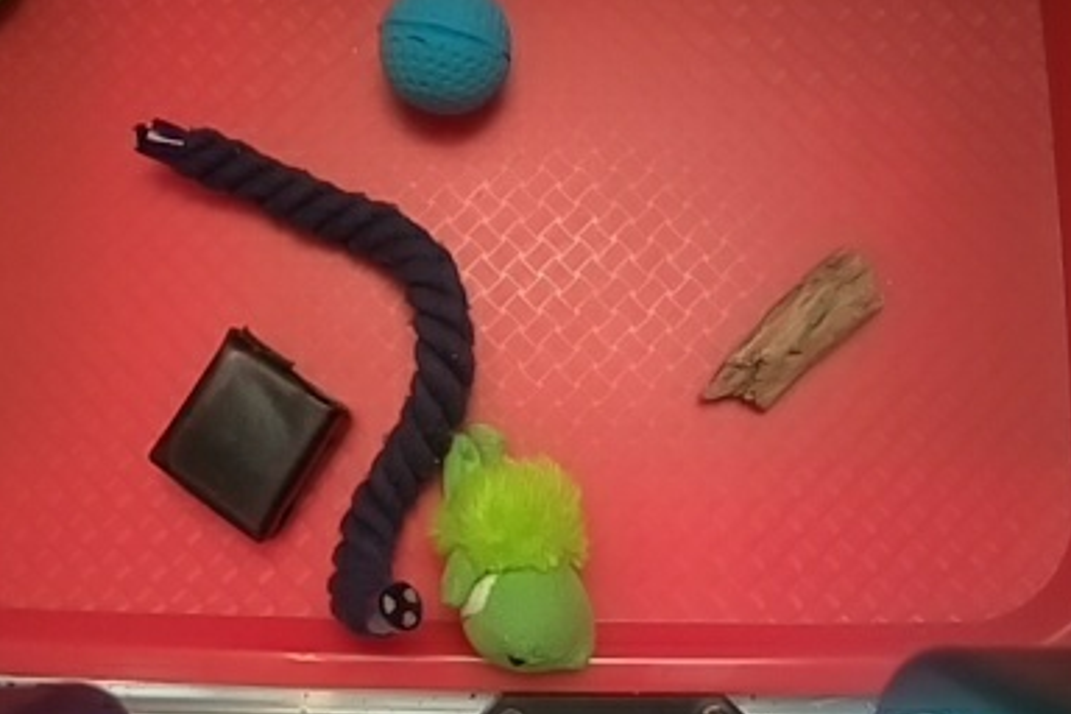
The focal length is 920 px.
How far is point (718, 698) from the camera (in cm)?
26.0
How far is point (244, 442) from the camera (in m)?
0.272
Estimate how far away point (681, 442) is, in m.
0.285
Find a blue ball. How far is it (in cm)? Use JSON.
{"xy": [444, 46], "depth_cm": 27.5}
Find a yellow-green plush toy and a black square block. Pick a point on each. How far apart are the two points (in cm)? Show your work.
Yellow-green plush toy: at (514, 553), depth: about 25.3 cm
Black square block: at (252, 430), depth: about 27.3 cm
Gap in the image plane: about 8.4 cm
Depth gap = 27.3 - 25.3 = 2.0 cm
Total distance = sqrt(gap in the image plane^2 + depth gap^2) = sqrt(8.4^2 + 2.0^2) = 8.6 cm
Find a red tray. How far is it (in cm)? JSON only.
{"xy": [1030, 143], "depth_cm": 29.4}
